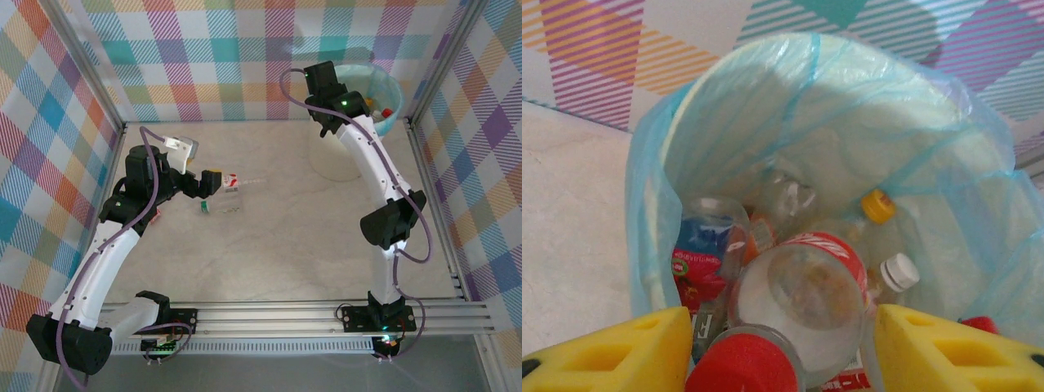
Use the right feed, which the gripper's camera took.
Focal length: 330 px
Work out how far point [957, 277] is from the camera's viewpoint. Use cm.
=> 27
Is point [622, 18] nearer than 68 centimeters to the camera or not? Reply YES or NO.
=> YES
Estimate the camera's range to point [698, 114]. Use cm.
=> 16
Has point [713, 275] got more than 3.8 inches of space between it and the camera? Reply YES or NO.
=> YES
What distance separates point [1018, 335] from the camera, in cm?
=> 21
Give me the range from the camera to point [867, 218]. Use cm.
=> 32
